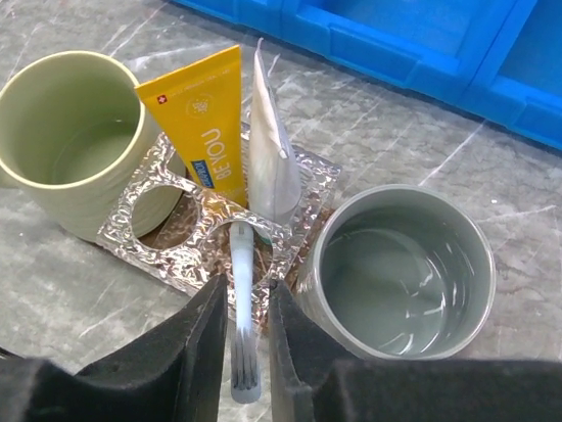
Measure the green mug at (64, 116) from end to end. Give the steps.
Physical size ≈ 9.2 cm
Endpoints: (20, 189), (102, 55)
Size in the image = √((102 - 20)² + (189 - 55)²) = 157 px
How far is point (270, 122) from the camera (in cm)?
16.9
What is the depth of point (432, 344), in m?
0.270
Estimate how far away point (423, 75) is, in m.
0.333
